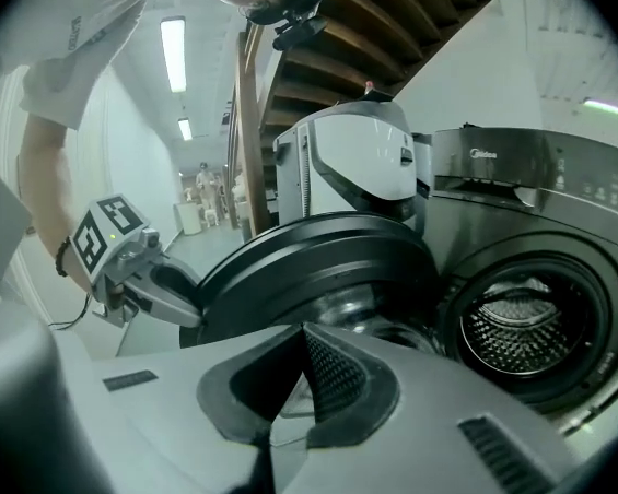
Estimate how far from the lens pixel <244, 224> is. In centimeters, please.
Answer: Depth: 166.7 centimeters.
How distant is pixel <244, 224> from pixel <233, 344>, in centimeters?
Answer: 174.1 centimeters or so.
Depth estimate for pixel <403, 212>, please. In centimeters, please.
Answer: Estimated at 62.5 centimeters.
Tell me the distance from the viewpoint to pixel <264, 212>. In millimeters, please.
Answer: 1436 millimeters.
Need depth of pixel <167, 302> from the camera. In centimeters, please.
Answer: Looks like 13.6 centimeters.
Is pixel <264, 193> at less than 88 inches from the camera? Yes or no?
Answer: Yes
